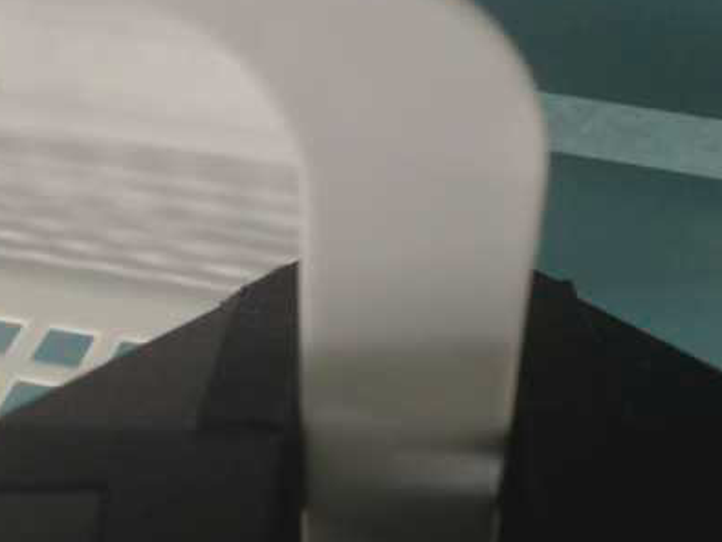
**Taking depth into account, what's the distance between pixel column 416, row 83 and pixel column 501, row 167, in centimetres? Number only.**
0.9

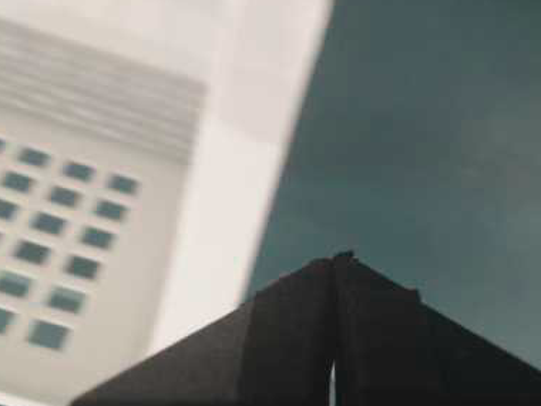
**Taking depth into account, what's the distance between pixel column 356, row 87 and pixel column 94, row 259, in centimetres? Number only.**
10.2

